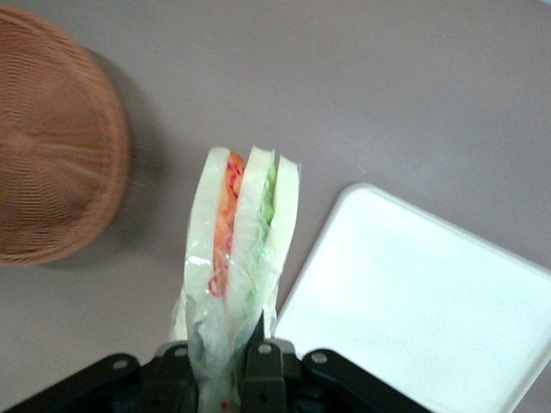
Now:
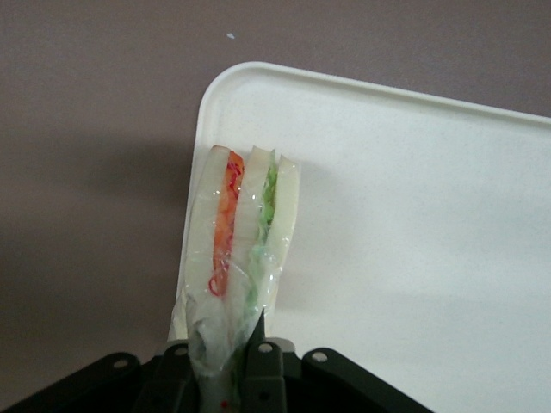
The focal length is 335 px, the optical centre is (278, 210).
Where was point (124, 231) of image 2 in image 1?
hidden
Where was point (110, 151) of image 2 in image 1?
hidden
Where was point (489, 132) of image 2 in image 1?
[466, 243]
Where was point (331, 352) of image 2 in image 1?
on the gripper
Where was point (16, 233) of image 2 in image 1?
hidden
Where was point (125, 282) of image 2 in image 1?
hidden
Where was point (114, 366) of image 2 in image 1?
on the gripper
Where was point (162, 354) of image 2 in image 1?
on the gripper
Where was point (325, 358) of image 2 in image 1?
on the gripper
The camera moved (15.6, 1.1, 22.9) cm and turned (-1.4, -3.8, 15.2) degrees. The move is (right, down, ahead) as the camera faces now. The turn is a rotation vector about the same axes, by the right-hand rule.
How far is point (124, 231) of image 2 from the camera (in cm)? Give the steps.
In image 1: hidden, so can't triangulate
Depth ≈ 23.1 cm
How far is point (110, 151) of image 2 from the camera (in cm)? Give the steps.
In image 1: hidden, so can't triangulate
Depth ≈ 22.0 cm
